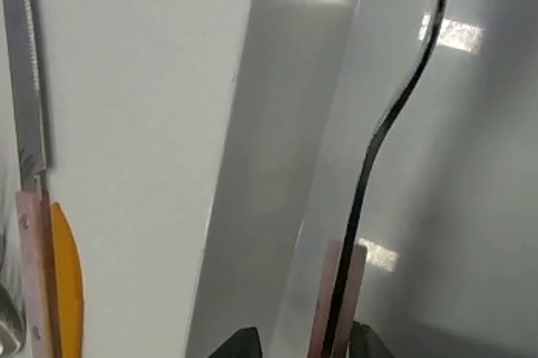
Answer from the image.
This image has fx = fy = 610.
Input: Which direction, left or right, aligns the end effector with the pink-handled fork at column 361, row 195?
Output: right
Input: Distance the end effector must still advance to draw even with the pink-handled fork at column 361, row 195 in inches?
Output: 1.0
